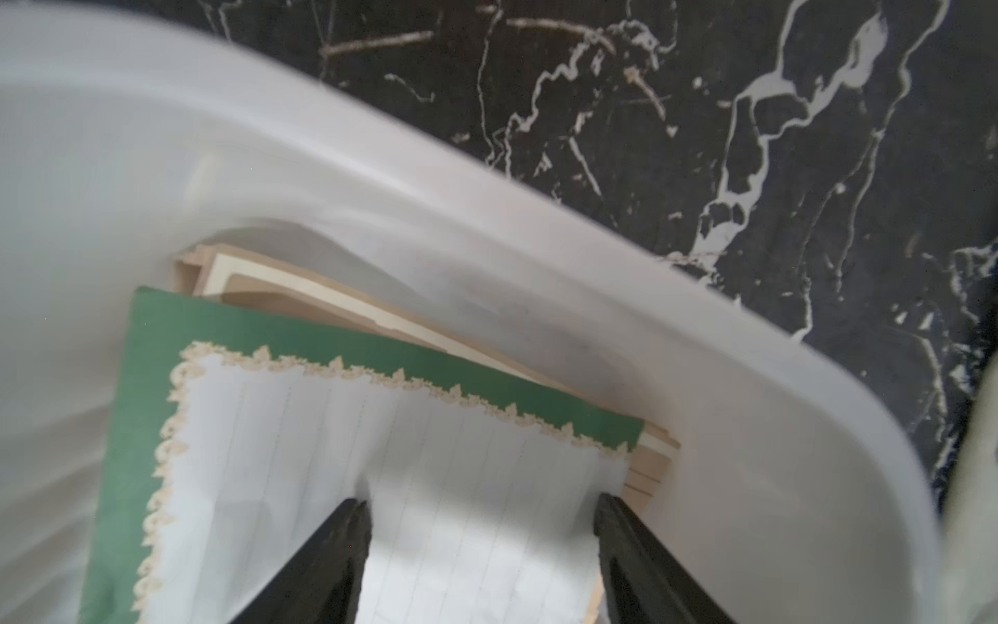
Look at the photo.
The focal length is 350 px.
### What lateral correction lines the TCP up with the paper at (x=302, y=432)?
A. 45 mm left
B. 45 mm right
A.

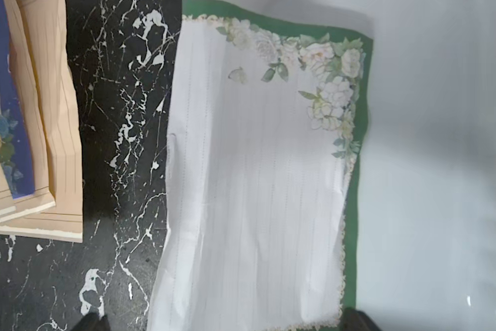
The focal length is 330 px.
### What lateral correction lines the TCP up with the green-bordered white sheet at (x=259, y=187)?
17 mm right

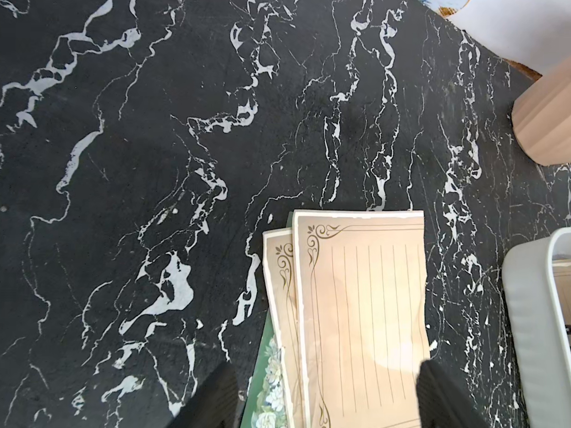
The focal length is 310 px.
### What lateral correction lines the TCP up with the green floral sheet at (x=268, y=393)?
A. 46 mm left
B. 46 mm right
A.

